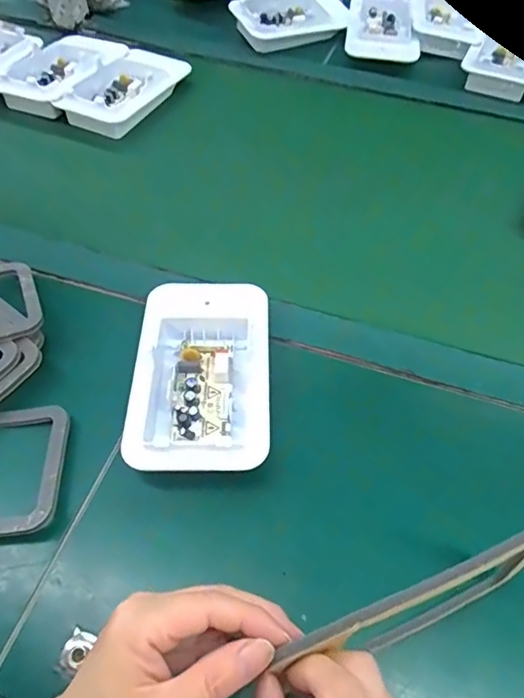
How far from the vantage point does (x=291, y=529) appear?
0.525m

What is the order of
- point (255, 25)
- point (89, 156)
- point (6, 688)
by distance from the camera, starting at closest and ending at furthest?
point (6, 688) → point (89, 156) → point (255, 25)

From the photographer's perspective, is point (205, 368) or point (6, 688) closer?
point (6, 688)

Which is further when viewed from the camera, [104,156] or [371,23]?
[371,23]

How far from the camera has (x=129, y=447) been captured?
35.6 cm

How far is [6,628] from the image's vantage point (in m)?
0.325

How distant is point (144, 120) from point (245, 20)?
251 millimetres

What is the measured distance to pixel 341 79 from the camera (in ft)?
2.421

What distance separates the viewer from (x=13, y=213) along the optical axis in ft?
2.065

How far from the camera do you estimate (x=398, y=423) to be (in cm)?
54.0

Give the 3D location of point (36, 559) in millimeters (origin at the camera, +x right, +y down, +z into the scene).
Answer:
(-150, 141, 346)

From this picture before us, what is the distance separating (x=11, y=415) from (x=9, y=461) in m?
0.036

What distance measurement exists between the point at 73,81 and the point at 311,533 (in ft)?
2.016

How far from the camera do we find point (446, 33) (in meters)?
0.772

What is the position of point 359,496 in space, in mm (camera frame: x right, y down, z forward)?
(101, 153, 533)

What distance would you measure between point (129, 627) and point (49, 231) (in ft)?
1.748

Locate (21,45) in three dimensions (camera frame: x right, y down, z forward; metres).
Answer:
(-0.314, -0.398, 0.697)

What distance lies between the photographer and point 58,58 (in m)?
0.710

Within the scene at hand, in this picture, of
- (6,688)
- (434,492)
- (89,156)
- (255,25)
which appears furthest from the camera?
(255,25)

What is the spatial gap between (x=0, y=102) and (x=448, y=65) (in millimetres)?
613

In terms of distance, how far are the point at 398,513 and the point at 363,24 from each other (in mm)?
722

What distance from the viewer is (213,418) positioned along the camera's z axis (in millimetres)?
395
